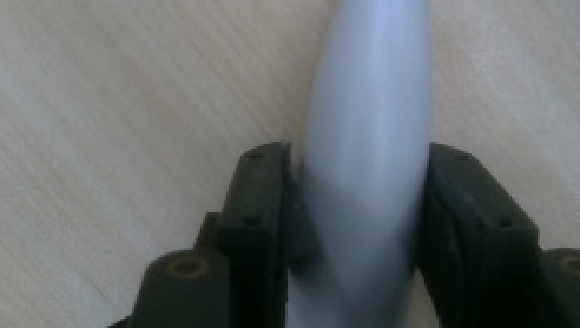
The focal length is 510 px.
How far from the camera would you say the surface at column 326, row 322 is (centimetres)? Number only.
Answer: 8.6
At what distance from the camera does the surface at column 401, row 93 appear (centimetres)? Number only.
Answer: 8.0
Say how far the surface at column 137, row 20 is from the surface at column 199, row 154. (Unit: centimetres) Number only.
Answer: 3.2
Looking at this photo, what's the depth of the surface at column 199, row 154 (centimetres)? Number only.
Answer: 11.6
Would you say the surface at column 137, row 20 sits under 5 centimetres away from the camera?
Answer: No.
